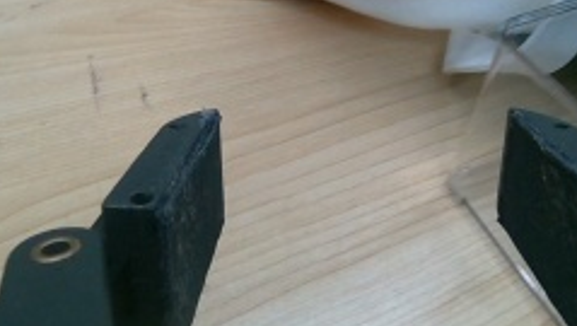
Depth estimate for point (x=187, y=158), please. Answer in centimeters. about 9 cm
Tell me the distance from the camera to point (x=117, y=85). Answer in centimeters. about 25 cm
Which of point (x=319, y=42) and point (x=295, y=305) is at the greater distance from the camera? point (x=319, y=42)
